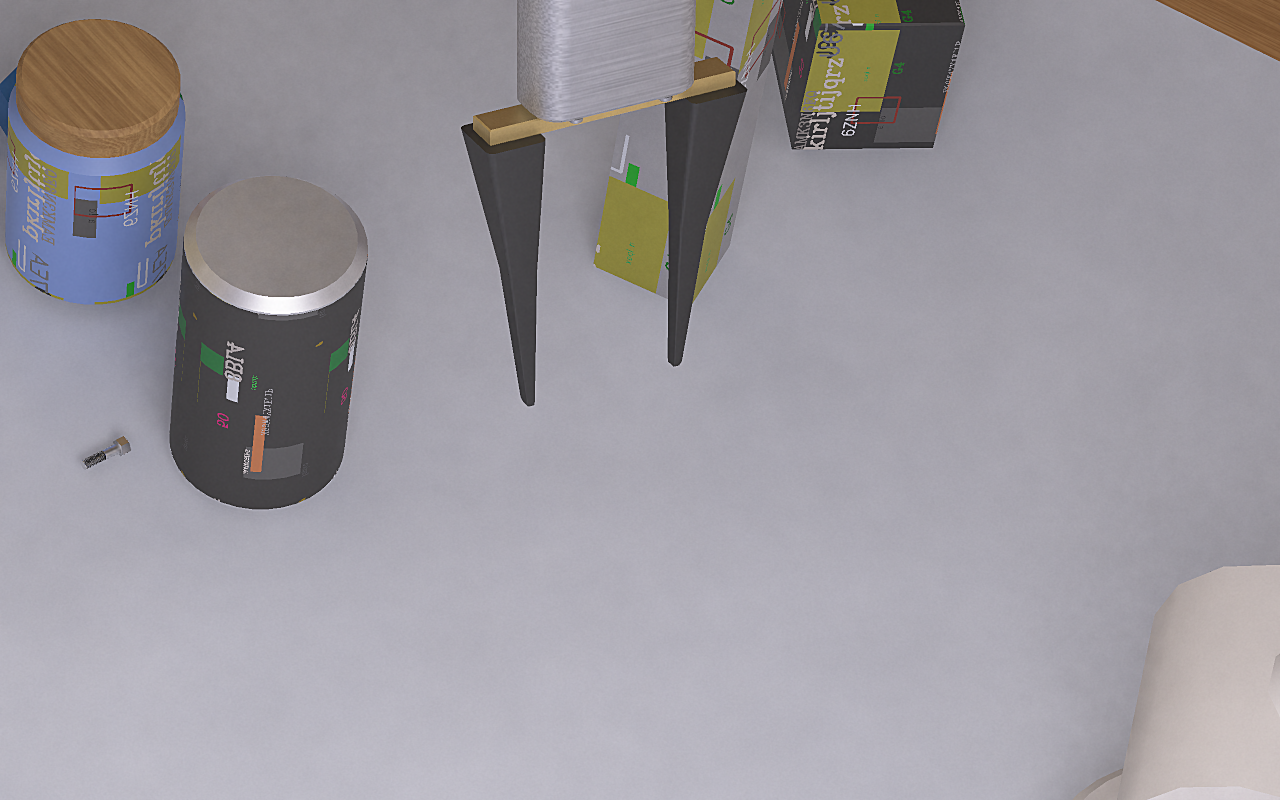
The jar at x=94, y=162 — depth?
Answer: About 5.3 feet.
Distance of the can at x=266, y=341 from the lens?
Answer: About 5.1 feet.
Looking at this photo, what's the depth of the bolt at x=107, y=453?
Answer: About 5.4 feet.
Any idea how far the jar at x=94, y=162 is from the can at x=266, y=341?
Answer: About 0.4 feet.
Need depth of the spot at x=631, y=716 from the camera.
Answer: About 5.2 feet.
